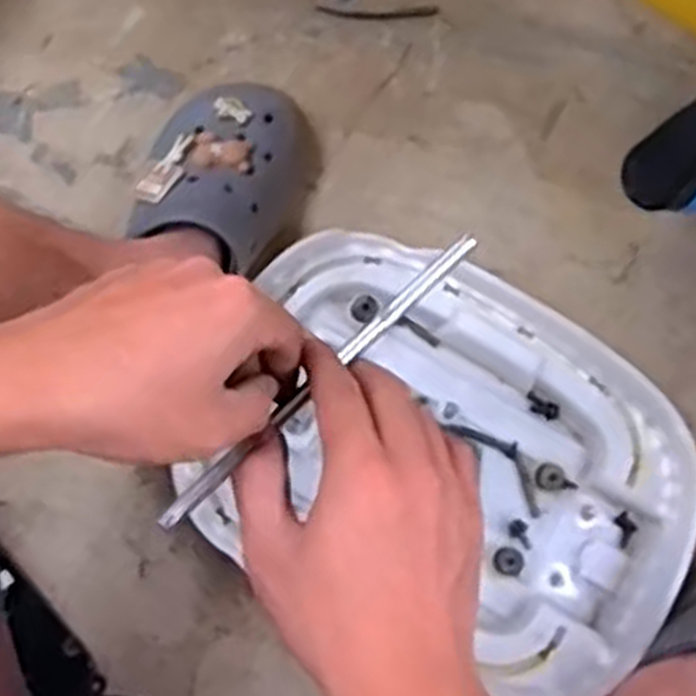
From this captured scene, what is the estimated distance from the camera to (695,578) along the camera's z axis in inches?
29.97

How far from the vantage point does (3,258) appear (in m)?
0.505

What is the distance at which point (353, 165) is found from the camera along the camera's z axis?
0.800 metres

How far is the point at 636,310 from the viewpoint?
79.4 centimetres

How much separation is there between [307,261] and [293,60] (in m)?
0.178

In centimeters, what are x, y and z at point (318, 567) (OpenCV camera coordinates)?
(-1.1, 7.8, 37.5)

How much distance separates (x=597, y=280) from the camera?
79.8 cm

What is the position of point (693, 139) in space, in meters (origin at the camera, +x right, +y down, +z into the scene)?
(0.135, -0.082, 0.393)

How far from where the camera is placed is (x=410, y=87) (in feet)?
2.674

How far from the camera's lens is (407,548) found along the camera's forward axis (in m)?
0.373

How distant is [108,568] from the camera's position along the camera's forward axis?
28.96 inches

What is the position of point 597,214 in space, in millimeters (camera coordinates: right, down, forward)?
(200, -109, 810)

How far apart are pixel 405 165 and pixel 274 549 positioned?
483 mm

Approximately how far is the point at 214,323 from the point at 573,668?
0.460 m

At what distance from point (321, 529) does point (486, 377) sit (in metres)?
0.416

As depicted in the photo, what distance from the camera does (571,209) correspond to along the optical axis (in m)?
0.810
